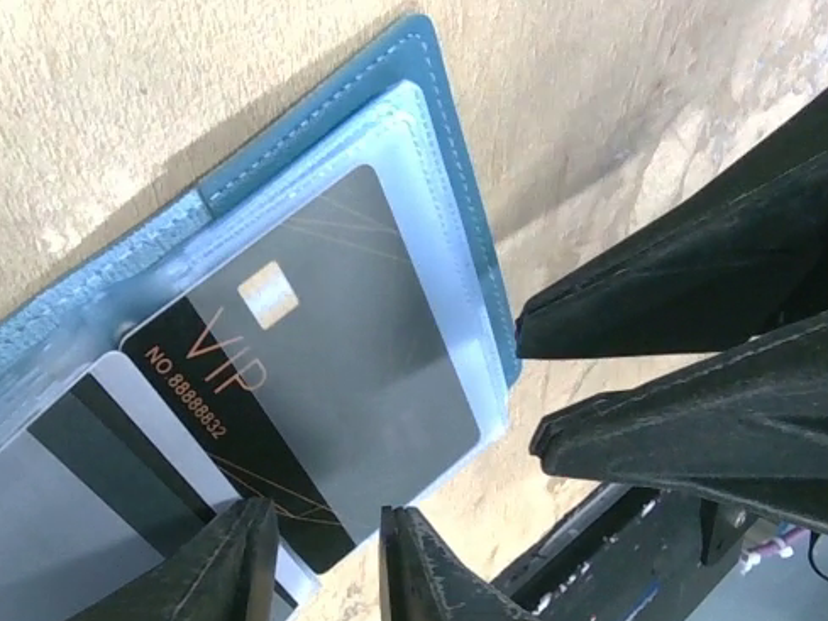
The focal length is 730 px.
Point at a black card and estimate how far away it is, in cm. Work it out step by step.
Pixel: (295, 359)
Edges: (216, 461), (425, 298)
Size in the image = √((425 - 216)² + (461 - 298)²) = 265 px
Real size ≈ 5.4 cm
Depth = focal length × real size / size in the image = 730 × 5.4 / 265 = 14.9 cm
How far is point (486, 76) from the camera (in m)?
0.158
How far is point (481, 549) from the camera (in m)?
0.243
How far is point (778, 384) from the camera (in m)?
0.117
